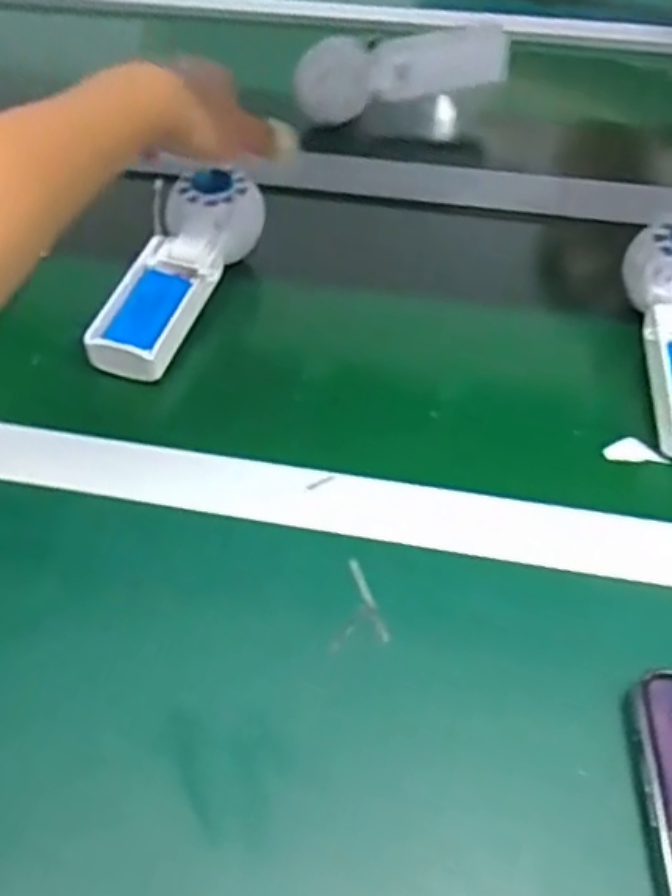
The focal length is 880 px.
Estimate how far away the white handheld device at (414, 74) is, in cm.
74.6
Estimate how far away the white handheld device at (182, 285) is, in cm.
55.4
